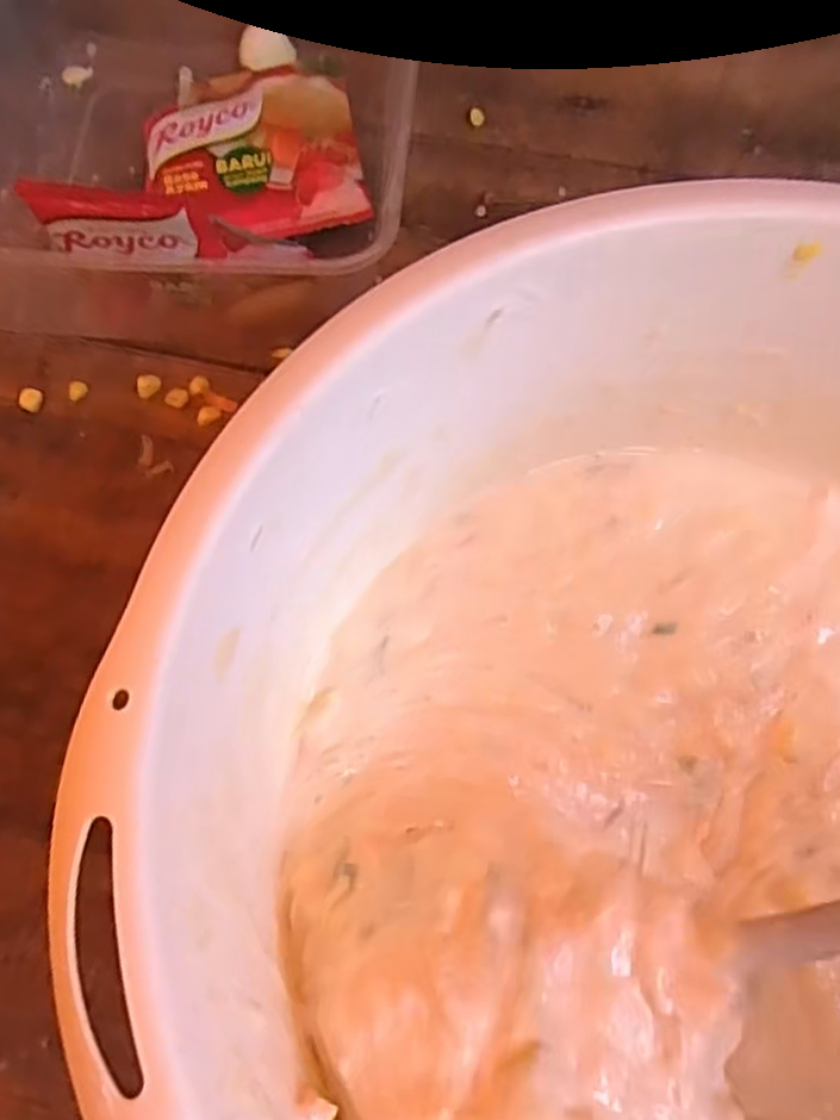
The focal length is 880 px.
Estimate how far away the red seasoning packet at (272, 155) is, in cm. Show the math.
Endpoints: (145, 156), (359, 156)
True size ~ 7.5 cm
Size in pixels = 359 - 145 = 214 px
Depth = focal length * true size / size in pixels = 880 * 7.5 / 214 = 30.8 cm
